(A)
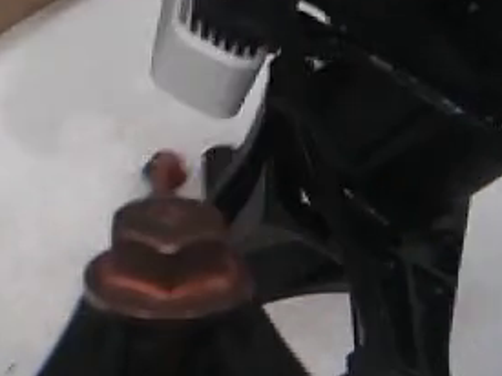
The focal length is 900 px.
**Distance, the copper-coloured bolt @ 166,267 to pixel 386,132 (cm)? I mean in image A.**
About 16.7 cm, straight-line.

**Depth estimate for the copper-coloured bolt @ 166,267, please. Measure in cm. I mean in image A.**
Its depth is about 10.4 cm.

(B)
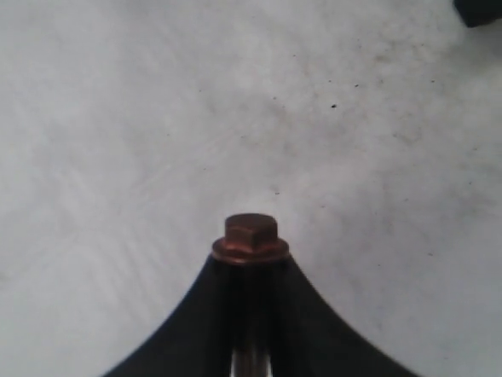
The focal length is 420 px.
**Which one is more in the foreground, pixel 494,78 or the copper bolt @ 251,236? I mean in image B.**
Closer: the copper bolt @ 251,236

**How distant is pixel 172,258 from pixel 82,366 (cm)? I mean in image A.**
Straight line: 1.6 cm.

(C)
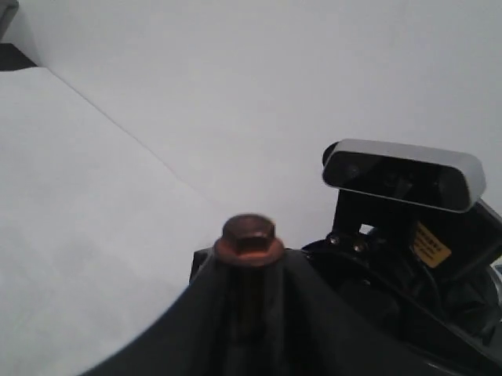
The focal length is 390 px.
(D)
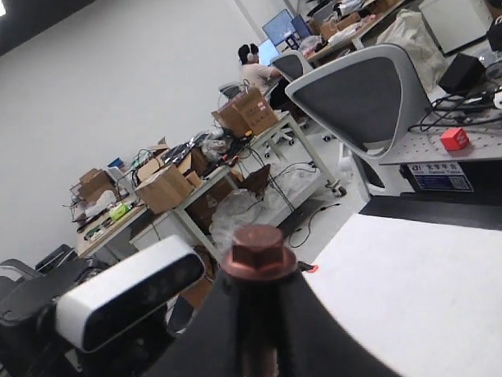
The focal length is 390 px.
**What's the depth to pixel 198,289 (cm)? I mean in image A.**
It's roughly 10.5 cm from the lens.

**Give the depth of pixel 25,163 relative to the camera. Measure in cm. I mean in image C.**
Roughly 47.3 cm from the viewpoint.

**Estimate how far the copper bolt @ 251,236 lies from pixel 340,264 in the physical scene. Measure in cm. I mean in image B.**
Estimated: 15.6 cm.

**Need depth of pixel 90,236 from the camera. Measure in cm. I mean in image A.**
It's 39.3 cm away.

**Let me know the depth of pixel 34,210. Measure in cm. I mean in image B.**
Pixel 34,210 sits about 24.8 cm away.

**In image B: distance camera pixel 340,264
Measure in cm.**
I'd say 24.7 cm.

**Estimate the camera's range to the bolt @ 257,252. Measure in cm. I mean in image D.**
Depth: 9.6 cm.

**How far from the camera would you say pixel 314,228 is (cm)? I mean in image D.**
Approximately 230.9 cm.

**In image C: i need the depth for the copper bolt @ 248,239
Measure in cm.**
10.4 cm.

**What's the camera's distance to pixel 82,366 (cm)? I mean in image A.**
Pixel 82,366 sits about 9.5 cm away.

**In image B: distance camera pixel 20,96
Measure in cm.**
It's roughly 25.1 cm from the lens.

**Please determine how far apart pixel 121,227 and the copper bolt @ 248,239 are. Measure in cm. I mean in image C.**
About 43.8 cm apart.

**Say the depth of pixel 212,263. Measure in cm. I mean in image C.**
Maybe 10.4 cm.

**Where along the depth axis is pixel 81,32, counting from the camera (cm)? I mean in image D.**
About 314.4 cm.

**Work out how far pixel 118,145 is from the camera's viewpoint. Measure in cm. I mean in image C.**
Maybe 63.1 cm.

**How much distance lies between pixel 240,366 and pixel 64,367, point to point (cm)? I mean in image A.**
I get 1.8 cm.

